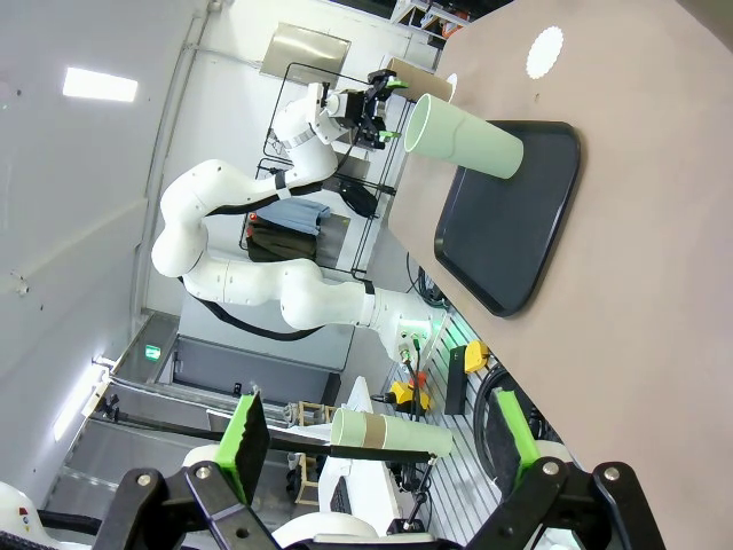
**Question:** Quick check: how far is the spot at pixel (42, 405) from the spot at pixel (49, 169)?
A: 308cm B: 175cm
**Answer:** B

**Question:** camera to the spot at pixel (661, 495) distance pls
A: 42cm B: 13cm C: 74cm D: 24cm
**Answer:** D

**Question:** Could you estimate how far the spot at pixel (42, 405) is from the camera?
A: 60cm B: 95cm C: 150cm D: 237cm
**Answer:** D

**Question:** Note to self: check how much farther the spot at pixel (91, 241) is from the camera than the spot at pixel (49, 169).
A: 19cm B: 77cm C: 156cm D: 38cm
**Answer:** B

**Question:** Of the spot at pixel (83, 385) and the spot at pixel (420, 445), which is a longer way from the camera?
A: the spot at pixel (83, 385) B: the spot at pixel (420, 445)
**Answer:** A

